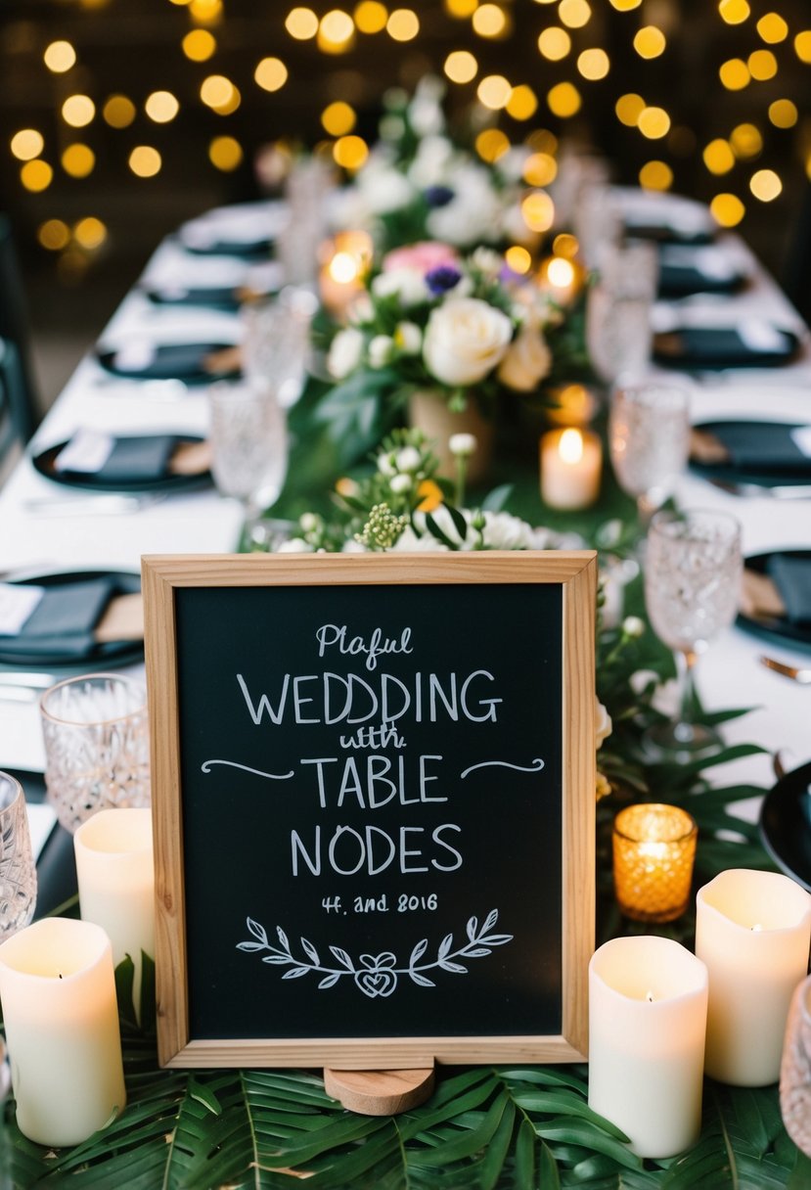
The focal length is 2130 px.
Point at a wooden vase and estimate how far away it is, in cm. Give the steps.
Location: (448, 425)
Opposite edges: (414, 391), (489, 473)
Span in pixels = √((489 - 414)² + (473 - 391)²) = 111 px
Real span ≈ 11.0 cm
Distance = focal length · real span / span in pixels = 2130 · 11.0 / 111 = 211.1 cm
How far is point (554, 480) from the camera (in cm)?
208.4
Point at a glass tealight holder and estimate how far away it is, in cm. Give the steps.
Location: (653, 860)
Opposite edges: (652, 921), (655, 802)
Span in pixels = √((655 - 652)² + (921 - 802)²) = 119 px
Real span ≈ 7.8 cm
Distance = focal length · real span / span in pixels = 2130 · 7.8 / 119 = 139.6 cm
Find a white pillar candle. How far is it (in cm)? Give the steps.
Location: (649, 1041)
Opposite edges: (641, 937), (655, 1156)
Span in pixels = √((655 - 641)² + (1156 - 937)²) = 219 px
Real span ≈ 13.0 cm
Distance = focal length · real span / span in pixels = 2130 · 13.0 / 219 = 126.4 cm
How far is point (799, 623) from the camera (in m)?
1.756
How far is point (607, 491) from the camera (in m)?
2.145
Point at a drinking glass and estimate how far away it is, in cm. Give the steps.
Location: (690, 604)
Opposite edges: (680, 751), (697, 508)
Span in pixels = √((697 - 680)² + (751 - 508)²) = 244 px
Real span ≈ 18.4 cm
Distance = focal length · real span / span in pixels = 2130 · 18.4 / 244 = 160.6 cm
